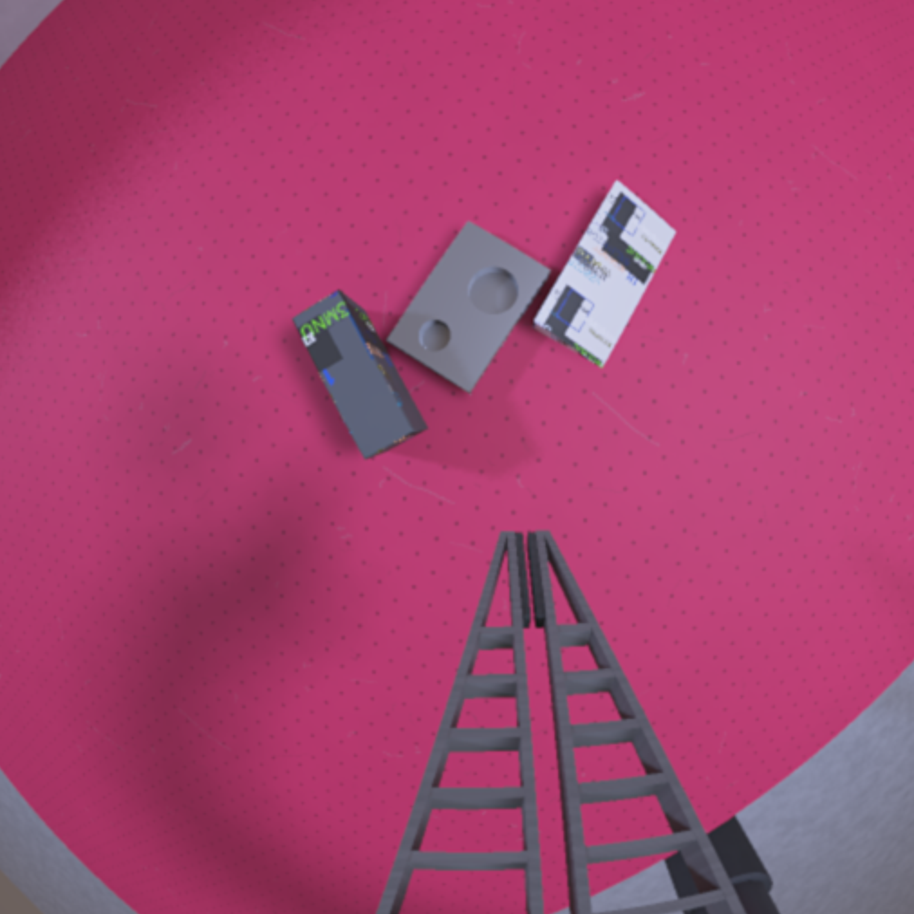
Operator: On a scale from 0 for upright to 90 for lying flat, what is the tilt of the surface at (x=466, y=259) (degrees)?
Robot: 90°.
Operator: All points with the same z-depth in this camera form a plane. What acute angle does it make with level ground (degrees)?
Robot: 6°.
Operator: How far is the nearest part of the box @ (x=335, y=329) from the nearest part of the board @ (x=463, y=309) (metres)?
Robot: 0.004 m.
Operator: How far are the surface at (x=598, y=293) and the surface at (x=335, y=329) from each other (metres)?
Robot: 0.148 m.
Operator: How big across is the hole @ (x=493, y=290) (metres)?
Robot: 0.028 m.
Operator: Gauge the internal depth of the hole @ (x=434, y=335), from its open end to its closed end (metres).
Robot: 0.016 m.
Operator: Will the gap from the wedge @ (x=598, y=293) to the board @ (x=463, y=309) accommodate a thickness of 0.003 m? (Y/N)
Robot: Y.
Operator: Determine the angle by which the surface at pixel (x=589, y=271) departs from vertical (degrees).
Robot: 69°.
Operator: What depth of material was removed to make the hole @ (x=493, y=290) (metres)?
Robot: 0.013 m.
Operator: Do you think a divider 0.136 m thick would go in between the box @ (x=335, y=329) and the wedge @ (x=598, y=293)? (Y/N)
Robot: N.
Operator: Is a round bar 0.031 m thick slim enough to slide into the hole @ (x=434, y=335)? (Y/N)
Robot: N.
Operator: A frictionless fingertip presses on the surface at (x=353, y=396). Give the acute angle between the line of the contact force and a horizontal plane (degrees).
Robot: 90°.
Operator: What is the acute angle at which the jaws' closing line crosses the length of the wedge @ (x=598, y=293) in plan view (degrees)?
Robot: 60°.
